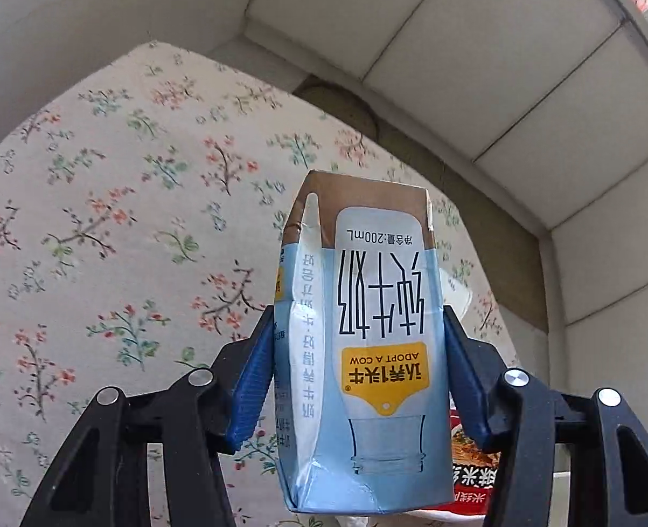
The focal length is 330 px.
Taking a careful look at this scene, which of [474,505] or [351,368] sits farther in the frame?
[474,505]

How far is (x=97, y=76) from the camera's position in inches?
9.34

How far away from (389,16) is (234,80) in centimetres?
55.5

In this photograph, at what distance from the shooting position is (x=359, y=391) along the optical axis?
0.312 feet

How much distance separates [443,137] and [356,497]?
0.930 metres

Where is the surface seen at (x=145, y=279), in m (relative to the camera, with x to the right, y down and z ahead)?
(-0.121, 0.013, 0.203)

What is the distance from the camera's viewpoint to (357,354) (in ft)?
0.329

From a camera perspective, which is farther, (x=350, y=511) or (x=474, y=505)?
(x=474, y=505)

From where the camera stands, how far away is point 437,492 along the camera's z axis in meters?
0.082

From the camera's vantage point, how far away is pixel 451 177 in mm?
916

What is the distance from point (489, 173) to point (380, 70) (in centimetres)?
44.5

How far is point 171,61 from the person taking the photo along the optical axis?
291 mm

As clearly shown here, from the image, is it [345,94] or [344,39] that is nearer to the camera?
[344,39]

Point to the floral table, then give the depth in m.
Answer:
(92, 231), 0.195 m

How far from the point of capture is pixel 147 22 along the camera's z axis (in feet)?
1.353

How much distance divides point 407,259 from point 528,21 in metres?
0.793

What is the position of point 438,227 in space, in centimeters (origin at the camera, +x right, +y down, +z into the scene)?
(12.8, -4.0, 35.7)

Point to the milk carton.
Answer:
[367, 344]

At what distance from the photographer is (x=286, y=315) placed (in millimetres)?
104
